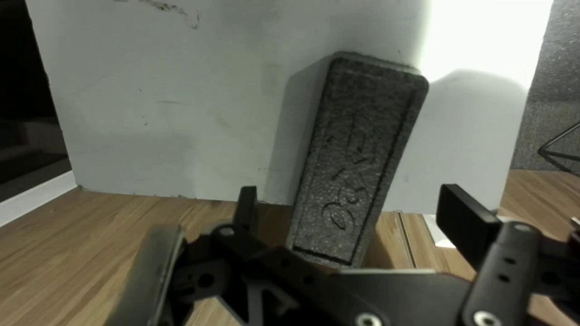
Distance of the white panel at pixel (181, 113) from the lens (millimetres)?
221 mm
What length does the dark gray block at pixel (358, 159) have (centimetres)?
12.4 cm
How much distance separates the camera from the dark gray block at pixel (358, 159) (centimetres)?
18.5 cm
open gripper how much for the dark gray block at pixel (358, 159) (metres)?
0.049 m
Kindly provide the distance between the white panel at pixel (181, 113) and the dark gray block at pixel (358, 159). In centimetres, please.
12.0 cm
